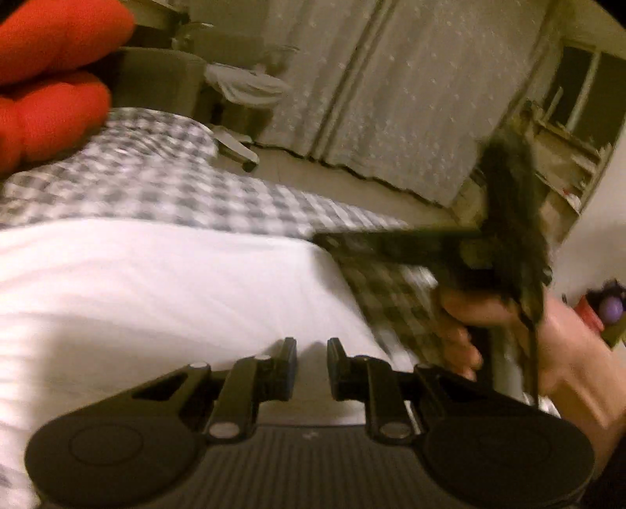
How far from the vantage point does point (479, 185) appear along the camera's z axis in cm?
185.8

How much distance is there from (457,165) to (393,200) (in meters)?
0.647

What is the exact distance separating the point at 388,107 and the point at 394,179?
0.516 metres

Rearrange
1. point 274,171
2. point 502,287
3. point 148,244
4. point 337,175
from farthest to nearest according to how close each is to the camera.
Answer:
point 337,175
point 274,171
point 148,244
point 502,287

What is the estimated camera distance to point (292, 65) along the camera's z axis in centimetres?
134.2

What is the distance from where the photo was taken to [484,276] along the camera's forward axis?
0.157 metres

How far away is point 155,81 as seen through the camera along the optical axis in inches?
14.75

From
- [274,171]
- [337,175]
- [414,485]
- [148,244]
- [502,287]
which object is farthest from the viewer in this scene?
[337,175]

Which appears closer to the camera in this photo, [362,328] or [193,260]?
[193,260]

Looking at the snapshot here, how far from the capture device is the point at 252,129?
61.41 inches

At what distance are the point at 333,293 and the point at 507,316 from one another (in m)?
0.123

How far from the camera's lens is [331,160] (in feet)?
5.719

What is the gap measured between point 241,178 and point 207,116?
1.217 m

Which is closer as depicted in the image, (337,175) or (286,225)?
(286,225)

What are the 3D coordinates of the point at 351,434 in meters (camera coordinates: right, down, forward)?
(0.010, 0.036, 0.060)

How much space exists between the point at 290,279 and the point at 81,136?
34.0 centimetres

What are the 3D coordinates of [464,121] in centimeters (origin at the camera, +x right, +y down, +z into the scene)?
(108.0, -108.6, 163.4)

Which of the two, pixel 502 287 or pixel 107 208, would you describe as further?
pixel 107 208

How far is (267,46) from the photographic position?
47.47 inches

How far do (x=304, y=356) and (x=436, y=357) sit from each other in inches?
4.39

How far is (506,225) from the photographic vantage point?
137mm

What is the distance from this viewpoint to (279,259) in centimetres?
21.6

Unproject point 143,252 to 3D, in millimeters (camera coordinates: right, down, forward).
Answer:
(-106, -16, 166)
